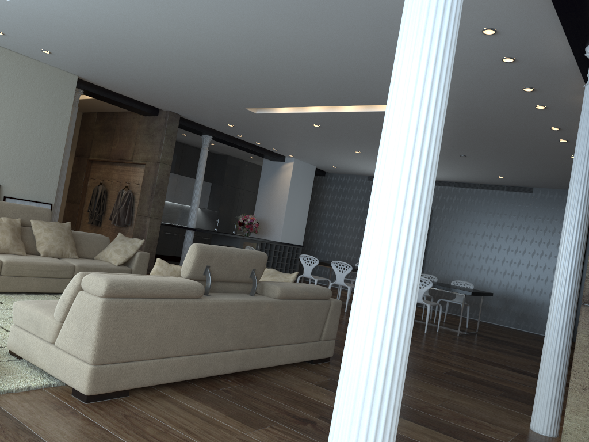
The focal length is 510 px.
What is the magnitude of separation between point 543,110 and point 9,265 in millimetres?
6038

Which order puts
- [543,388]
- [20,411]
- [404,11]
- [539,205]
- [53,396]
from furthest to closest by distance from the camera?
[539,205] > [543,388] > [53,396] > [20,411] > [404,11]

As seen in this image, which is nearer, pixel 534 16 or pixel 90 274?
pixel 90 274

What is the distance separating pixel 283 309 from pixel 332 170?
942cm

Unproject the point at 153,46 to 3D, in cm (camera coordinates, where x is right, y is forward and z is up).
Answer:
(-163, 590, 201)

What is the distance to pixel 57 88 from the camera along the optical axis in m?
7.64

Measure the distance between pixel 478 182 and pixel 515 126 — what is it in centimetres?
487

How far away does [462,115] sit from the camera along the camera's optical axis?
650 centimetres

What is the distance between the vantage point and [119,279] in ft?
9.61

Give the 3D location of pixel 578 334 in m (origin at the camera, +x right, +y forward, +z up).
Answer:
(1.63, 2.94, -0.65)

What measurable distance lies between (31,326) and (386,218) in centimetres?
275

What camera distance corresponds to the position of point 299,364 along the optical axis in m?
4.52

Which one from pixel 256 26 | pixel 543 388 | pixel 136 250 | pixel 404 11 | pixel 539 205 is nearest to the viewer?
pixel 404 11

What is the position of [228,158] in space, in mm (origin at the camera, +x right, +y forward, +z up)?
(-1790, 13743, 1681)

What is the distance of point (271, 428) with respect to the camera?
2.92m

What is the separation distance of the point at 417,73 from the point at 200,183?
9.54 m

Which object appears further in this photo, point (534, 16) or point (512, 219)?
point (512, 219)

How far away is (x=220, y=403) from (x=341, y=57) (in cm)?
360

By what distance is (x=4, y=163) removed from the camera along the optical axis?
718cm

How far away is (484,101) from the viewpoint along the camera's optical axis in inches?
229

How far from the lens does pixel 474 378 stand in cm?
515

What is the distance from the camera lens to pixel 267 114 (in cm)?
827

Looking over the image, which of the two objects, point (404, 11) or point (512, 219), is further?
point (512, 219)
